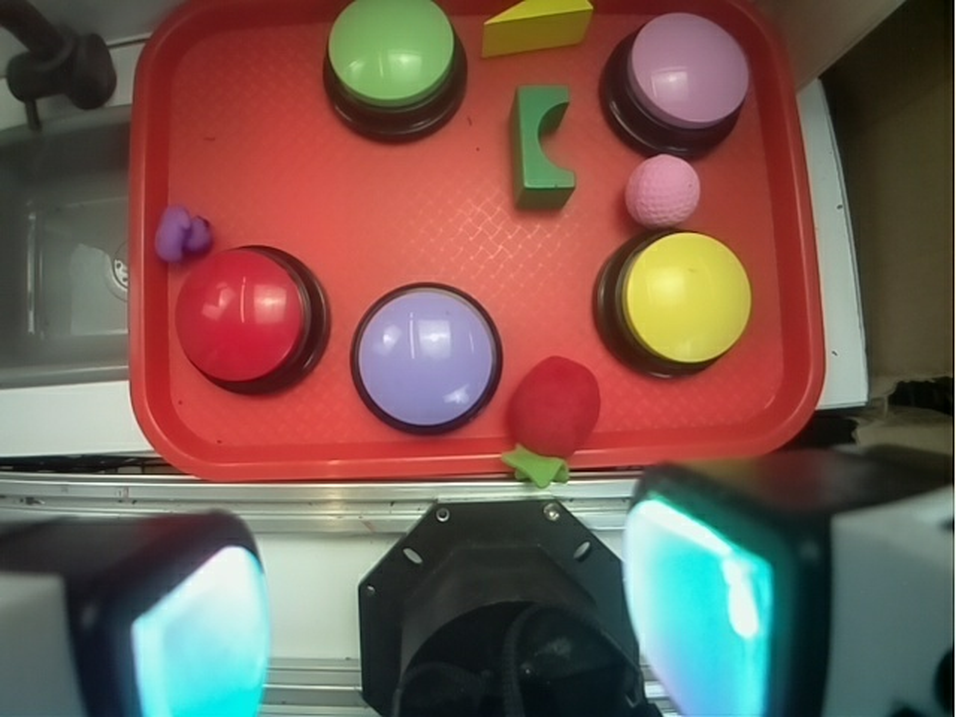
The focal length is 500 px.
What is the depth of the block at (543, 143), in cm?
27.8
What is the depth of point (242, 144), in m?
0.299
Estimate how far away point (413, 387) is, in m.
0.259
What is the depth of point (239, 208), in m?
0.297
